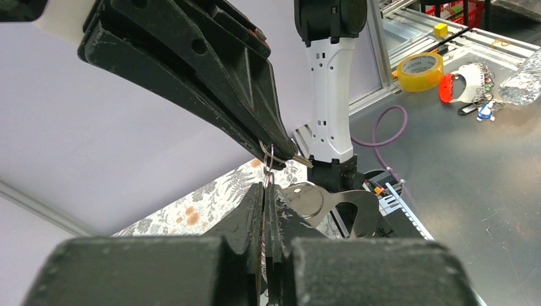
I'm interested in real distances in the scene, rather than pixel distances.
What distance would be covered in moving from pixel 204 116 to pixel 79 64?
1.985ft

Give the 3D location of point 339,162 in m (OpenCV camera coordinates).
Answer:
(0.110, 0.010, 0.444)

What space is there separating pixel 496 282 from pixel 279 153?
0.42 meters

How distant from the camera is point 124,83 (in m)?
0.64

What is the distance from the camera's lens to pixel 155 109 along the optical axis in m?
0.69

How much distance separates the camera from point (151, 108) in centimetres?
68.7

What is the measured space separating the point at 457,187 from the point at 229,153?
1.863 feet

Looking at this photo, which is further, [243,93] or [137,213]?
[137,213]

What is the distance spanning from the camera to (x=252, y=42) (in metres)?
0.18

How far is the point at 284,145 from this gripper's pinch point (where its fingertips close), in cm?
3.0

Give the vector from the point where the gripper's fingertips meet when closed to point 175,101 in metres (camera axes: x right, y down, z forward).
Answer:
(-0.053, -0.050, 0.008)

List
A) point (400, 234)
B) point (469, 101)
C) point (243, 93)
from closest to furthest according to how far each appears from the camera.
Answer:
point (243, 93), point (400, 234), point (469, 101)

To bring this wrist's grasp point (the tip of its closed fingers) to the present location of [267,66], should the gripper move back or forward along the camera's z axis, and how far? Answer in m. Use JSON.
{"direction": "forward", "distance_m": 0.042}

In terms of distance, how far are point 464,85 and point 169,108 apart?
712 mm

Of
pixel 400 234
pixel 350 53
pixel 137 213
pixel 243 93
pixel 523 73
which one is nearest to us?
pixel 243 93

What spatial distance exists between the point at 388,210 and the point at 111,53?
1.683 ft

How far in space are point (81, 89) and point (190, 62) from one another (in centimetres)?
62.8

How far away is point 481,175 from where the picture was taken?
0.49m

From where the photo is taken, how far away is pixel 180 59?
0.495 feet

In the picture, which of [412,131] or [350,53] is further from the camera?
[412,131]

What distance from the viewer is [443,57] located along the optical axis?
74.6cm

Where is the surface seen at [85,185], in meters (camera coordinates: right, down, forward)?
(-0.528, 0.083, 0.771)

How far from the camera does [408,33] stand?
2.956 ft

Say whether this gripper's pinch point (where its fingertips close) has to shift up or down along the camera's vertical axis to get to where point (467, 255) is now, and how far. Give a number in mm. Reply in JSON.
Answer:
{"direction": "down", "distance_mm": 133}

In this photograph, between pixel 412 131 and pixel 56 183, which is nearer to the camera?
pixel 412 131

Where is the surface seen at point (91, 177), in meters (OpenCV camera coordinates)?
(-0.505, 0.060, 0.761)

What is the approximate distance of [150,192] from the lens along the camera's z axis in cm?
83.6
